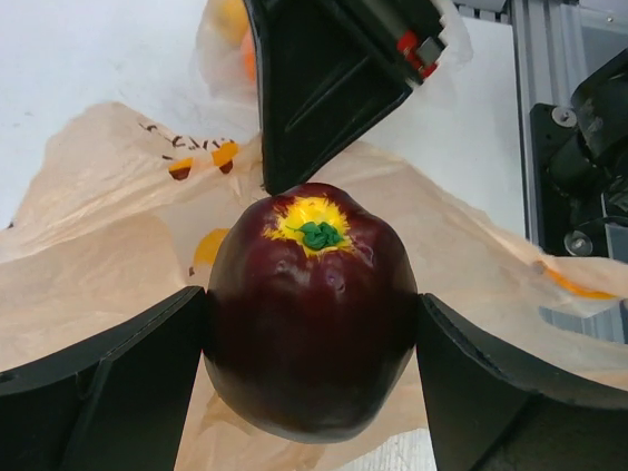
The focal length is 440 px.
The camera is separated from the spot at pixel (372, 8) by 15.8 cm.
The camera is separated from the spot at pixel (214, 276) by 13.7 cm.
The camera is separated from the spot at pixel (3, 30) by 49.8 cm.
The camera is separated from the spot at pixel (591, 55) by 56.9 cm.
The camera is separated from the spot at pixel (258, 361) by 12.1 cm.
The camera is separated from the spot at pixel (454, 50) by 43.2 cm.
